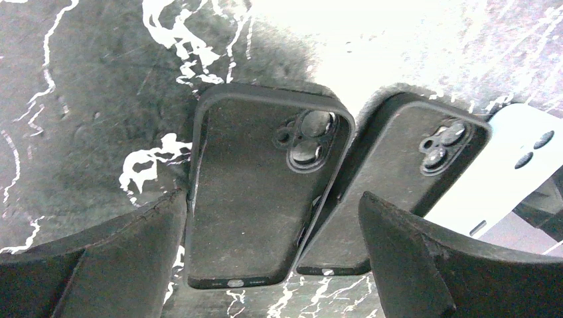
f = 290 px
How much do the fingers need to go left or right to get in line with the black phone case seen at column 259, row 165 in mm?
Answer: 7 mm left
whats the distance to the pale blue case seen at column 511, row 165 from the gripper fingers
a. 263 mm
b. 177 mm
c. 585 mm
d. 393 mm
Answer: b. 177 mm
